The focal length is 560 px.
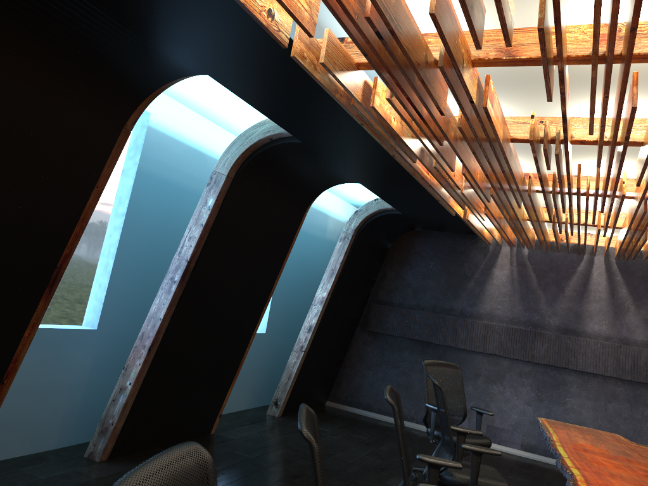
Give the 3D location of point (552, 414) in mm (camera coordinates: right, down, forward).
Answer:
(3230, 2390, 8297)

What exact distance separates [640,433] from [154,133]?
733 centimetres

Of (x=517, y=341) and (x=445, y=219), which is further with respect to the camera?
(x=517, y=341)

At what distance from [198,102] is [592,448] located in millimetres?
5082

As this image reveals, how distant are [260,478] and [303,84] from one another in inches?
149

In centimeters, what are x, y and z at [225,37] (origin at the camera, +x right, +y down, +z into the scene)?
(-57, -116, 304)

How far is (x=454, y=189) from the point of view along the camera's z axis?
5397mm

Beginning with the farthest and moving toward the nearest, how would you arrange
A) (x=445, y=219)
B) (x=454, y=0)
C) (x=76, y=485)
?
(x=445, y=219) > (x=76, y=485) > (x=454, y=0)

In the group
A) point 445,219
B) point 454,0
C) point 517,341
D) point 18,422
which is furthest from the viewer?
point 517,341

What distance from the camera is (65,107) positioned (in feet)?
11.3

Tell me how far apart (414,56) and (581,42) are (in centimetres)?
86

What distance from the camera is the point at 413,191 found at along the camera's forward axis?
20.7ft

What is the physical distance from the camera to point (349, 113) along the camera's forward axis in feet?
11.9

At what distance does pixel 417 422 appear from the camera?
904 cm

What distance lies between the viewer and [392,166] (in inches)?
212

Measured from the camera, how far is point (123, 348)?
5.94m

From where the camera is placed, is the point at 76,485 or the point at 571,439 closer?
the point at 76,485

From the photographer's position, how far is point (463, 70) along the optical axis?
2.80 metres

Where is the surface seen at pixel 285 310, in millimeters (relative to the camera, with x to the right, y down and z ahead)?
(-603, 1054, 9075)

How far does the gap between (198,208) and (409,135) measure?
7.12 ft

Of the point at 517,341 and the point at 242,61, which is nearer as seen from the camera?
the point at 242,61

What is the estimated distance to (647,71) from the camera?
370cm

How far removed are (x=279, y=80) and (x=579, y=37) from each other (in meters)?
1.80
